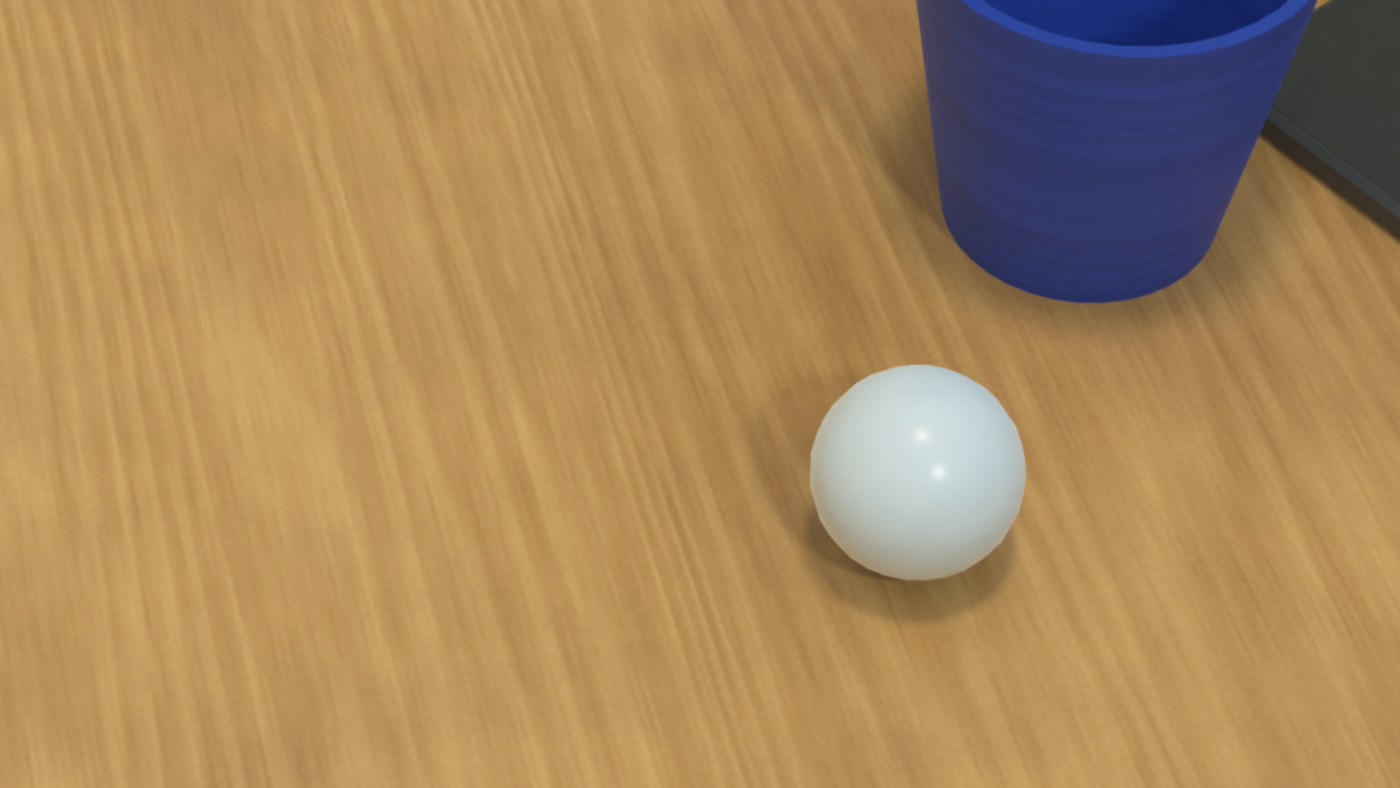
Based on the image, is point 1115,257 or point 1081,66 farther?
point 1115,257

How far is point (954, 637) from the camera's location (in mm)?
591

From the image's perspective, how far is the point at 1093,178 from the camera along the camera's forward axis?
2.018ft

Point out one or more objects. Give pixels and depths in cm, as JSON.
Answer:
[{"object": "ball", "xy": [917, 472], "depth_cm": 57.2}]

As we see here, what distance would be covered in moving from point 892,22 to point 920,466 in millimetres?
165

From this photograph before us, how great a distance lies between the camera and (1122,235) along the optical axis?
630 mm

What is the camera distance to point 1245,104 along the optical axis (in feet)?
1.997

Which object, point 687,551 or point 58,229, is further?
point 58,229

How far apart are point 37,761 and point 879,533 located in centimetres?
15.6

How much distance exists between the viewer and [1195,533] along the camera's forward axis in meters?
0.609

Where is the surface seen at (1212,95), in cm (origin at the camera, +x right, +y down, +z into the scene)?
(9.6, -5.6, 59.8)

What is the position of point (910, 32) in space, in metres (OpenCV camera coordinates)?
(0.046, -0.080, 0.705)

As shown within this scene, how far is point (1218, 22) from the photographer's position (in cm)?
65.4

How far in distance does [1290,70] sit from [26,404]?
0.275 meters

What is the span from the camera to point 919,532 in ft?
1.885

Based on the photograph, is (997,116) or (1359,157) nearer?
(997,116)

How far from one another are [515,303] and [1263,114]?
15.3cm

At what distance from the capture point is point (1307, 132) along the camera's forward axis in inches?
26.49
